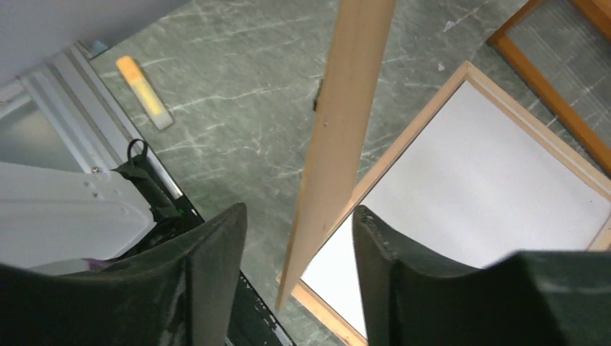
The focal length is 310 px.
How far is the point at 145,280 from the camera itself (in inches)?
2.24

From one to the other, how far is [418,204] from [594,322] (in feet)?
1.470

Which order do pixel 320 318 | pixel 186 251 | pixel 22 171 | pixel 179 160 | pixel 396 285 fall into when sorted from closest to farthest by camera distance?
1. pixel 396 285
2. pixel 186 251
3. pixel 22 171
4. pixel 320 318
5. pixel 179 160

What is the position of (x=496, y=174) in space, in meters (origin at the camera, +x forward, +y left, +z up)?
(0.473, -0.281, -0.005)

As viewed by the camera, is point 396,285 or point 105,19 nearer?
point 396,285

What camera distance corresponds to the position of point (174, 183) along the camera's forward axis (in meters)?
0.438

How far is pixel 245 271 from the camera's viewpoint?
42.7 cm

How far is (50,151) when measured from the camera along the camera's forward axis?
0.430 metres

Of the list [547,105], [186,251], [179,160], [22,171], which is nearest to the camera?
[186,251]

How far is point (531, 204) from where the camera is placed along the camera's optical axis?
1.540 ft

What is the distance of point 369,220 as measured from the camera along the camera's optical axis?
0.388 ft

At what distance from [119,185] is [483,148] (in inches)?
18.95

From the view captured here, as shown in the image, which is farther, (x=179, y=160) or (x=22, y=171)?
(x=179, y=160)

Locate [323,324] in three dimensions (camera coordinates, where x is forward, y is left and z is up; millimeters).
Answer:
(423, -16, -208)

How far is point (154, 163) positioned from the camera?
440 millimetres

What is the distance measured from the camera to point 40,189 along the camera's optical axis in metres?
0.182

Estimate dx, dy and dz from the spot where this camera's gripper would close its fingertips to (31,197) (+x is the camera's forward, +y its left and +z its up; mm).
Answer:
(22, 149, 5)

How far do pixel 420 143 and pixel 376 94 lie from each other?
0.328 feet

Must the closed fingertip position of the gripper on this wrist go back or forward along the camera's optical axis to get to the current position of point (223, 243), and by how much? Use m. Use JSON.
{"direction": "back", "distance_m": 0.045}

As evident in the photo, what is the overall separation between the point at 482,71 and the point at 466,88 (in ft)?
0.165

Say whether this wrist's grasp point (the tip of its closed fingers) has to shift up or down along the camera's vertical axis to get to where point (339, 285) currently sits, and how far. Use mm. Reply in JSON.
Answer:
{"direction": "down", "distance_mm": 137}

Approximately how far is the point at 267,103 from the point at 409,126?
21.4 centimetres

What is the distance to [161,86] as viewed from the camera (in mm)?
461

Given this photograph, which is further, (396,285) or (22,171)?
(22,171)

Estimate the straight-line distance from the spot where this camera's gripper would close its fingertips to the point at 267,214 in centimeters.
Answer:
30.1

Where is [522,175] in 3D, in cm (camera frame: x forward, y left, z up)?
(47.5, -32.3, -0.6)

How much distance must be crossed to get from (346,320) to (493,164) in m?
0.319
